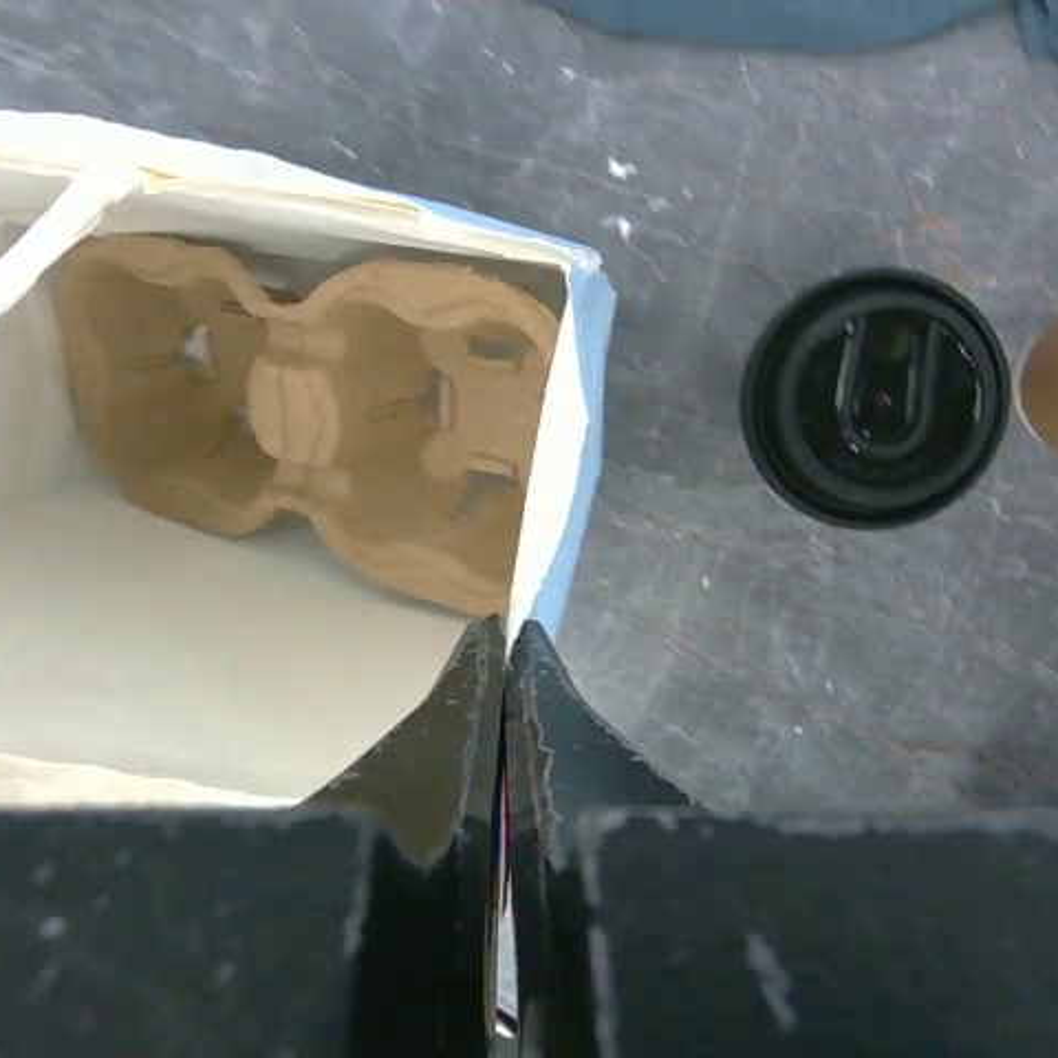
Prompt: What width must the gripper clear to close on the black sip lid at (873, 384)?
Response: The physical width of the black sip lid at (873, 384) comes out to 88 mm.

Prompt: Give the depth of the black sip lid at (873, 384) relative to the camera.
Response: By my estimate, the black sip lid at (873, 384) is 313 mm from the camera.

